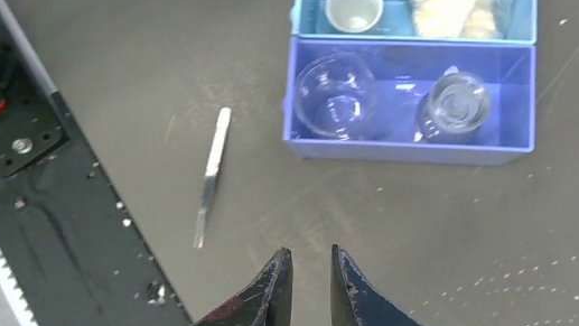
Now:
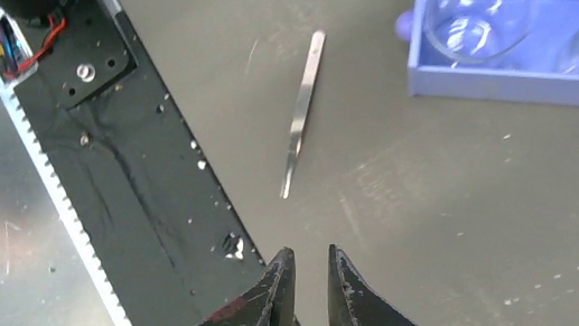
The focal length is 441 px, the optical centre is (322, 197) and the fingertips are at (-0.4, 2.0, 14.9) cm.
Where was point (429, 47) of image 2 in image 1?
[301, 125]
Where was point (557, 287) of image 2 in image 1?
[427, 311]
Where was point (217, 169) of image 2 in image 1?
[141, 226]
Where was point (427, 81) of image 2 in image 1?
[308, 149]
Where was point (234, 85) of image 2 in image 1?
[155, 153]
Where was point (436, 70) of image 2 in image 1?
[311, 141]
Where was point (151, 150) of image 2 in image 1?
[81, 211]
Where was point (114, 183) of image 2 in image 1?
[47, 242]
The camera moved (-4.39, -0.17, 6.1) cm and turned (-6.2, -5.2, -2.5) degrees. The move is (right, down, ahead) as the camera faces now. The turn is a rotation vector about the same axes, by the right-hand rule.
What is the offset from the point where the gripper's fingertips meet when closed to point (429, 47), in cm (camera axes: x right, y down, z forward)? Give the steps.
In image 1: (301, 125)
Lens distortion: small
With the camera's turn undone = (301, 125) rotated by (6.2, 5.2, 2.5) degrees = (345, 75)
Disparity in x = 345 - 429 = -84 px
Pixels from centre = 345 - 322 = 23 px
Depth = (focal length * move right - pixels from centre * move ahead) / disparity = (441 * (-4.39) - 23 * 6.1) / (-84) = (-1935.99 - 140.3) / (-84) = -2076.29 / (-84) = 24.7 cm
Right of the camera = (x - centre x) * depth / focal length = (429 - 322) * 24.7 / 441 = 6.0 cm
Down from the camera = (y - centre y) * depth / focal length = (47 - 197) * 24.7 / 441 = -8.4 cm
Offset = (right, down, depth) - fingertips = (6.0, -8.4, 24.7) - (-0.4, 2.0, 14.9) = (6.4, -10.4, 9.8) cm
Would the fingertips close on that exact spot? no
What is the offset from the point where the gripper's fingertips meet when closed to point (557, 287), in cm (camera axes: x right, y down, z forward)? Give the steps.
In image 1: (427, 311)
Lens distortion: small
With the camera's turn undone = (427, 311) rotated by (6.2, 5.2, 2.5) degrees = (463, 269)
Disparity in x = 463 - 557 = -94 px
Pixels from centre = 463 - 322 = 141 px
Depth = (focal length * move right - pixels from centre * move ahead) / disparity = (441 * (-4.39) - 141 * 6.1) / (-94) = (-1935.99 - 860.1) / (-94) = -2796.09 / (-94) = 29.7 cm
Right of the camera: about 16.0 cm
Down from the camera: about 6.1 cm
Offset = (right, down, depth) - fingertips = (16.0, 6.1, 29.7) - (-0.4, 2.0, 14.9) = (16.4, 4.1, 14.8) cm
Would the fingertips close on that exact spot? no
